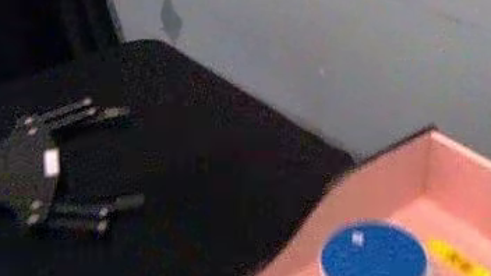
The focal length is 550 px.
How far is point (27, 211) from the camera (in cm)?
34.4
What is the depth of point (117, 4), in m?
0.943
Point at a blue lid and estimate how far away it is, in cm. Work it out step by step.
Pixel: (373, 257)
Endpoints: (321, 259), (426, 259)
Size in pixels = 426 - 321 = 105 px
True size ~ 5.0 cm
Depth = focal length * true size / size in pixels = 550 * 5.0 / 105 = 26.2 cm
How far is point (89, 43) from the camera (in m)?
0.952
